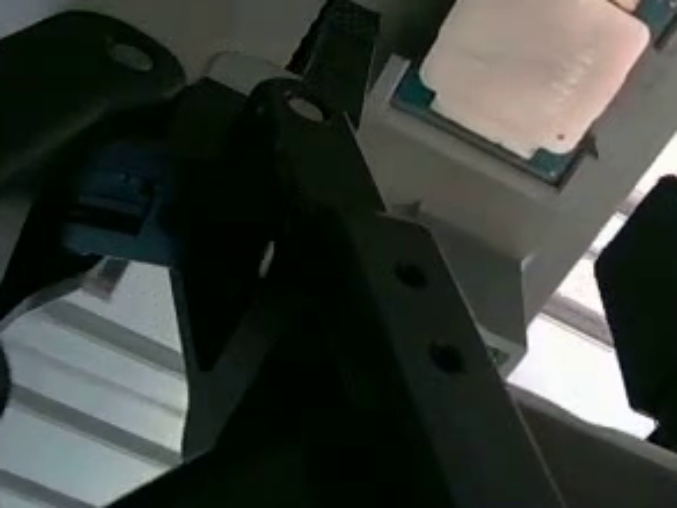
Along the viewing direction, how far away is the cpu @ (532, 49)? 20.2cm
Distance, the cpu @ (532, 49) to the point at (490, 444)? 14.5cm
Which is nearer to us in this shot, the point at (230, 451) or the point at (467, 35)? the point at (230, 451)
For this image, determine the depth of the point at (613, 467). 8.8cm
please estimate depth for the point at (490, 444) 7.4cm
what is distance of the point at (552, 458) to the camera 8.5cm
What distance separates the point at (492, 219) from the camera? 24.4cm
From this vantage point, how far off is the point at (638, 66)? 21.4cm
